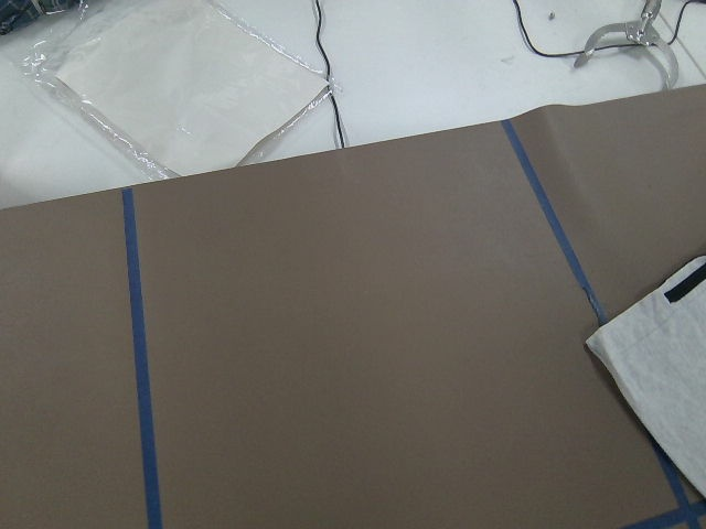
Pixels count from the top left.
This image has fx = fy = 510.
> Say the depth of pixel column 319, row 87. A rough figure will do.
It's roughly 692 mm from the lens.
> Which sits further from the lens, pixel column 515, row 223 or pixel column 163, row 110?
Pixel column 163, row 110 lies farther out.
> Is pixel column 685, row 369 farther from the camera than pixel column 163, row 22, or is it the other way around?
Pixel column 163, row 22, it's more distant.
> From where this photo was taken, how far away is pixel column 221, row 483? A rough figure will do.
Roughly 392 mm from the viewpoint.
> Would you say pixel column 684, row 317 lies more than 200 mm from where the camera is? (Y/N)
Y.
